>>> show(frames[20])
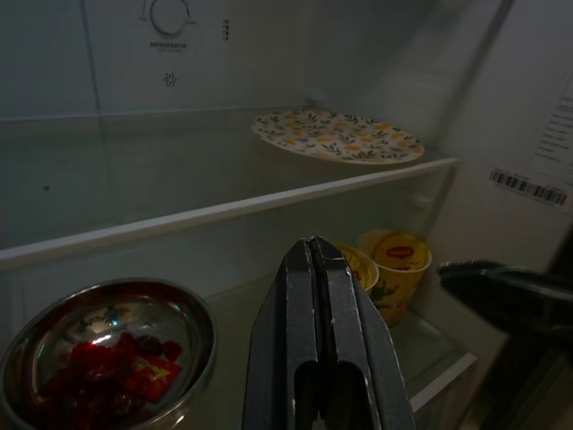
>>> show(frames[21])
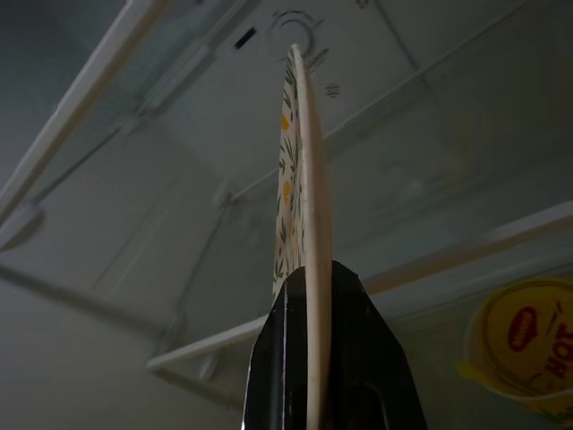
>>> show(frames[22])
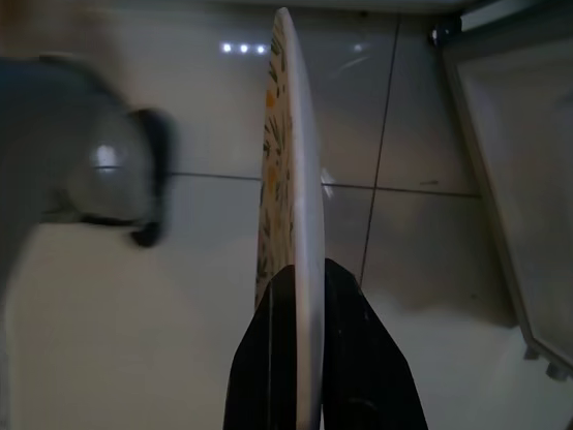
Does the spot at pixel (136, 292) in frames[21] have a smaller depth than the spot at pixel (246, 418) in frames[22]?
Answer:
no
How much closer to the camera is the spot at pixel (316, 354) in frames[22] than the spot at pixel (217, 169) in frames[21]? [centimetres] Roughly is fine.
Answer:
45
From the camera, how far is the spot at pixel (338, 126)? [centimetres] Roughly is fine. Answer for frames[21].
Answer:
44
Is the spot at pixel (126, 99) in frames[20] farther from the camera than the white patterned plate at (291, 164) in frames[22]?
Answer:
yes
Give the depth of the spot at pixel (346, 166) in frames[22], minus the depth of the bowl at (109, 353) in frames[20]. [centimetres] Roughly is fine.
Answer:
31
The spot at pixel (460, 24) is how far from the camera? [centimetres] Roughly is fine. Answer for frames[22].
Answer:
53
